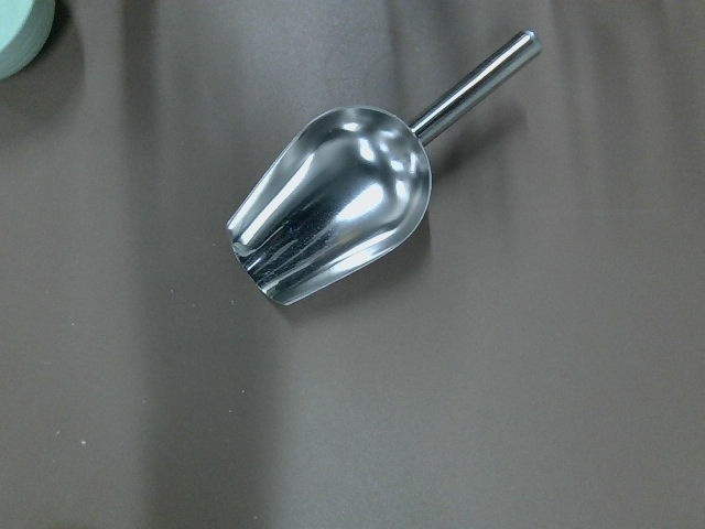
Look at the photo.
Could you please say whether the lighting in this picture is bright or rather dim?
Rather dim
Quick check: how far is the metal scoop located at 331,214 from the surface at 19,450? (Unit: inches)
10.7 in
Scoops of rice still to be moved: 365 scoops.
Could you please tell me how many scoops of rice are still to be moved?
365 scoops
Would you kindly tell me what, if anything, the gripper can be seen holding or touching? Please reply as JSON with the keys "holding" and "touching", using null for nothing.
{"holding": null, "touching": null}
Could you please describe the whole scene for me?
A shiny metal scoop with a straight handle lies on a plain grey-brown surface. Part of a pale green, rounded object shows in the top left corner. The rest of the surface is mostly empty, with a few small specks and soft shadows.
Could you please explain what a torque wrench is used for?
A torque wrench is used to tighten a nut or bolt to a chosen torque.
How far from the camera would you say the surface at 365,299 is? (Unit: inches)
13.9 in
